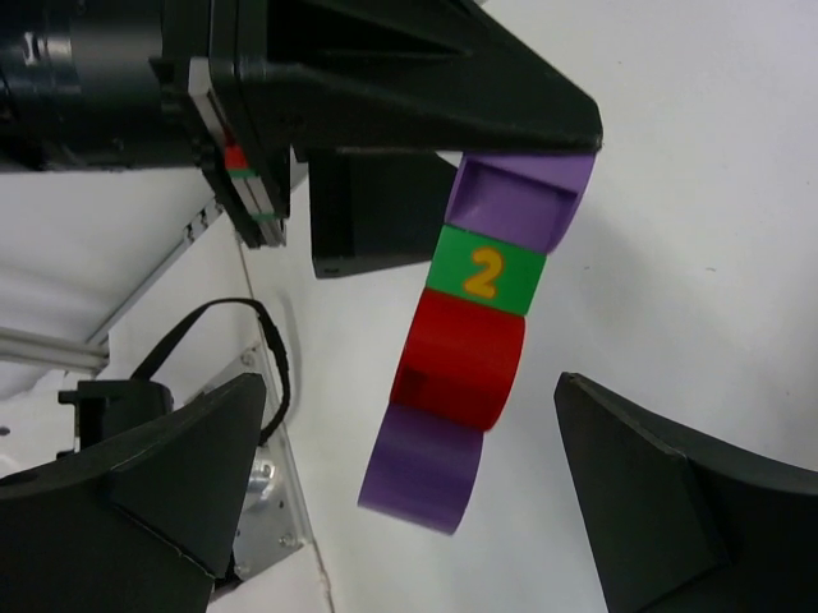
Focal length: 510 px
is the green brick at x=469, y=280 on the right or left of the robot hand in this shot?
Right.
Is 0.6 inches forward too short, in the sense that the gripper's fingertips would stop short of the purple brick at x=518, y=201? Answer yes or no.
Yes.
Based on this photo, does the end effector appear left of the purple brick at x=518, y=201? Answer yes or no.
Yes.
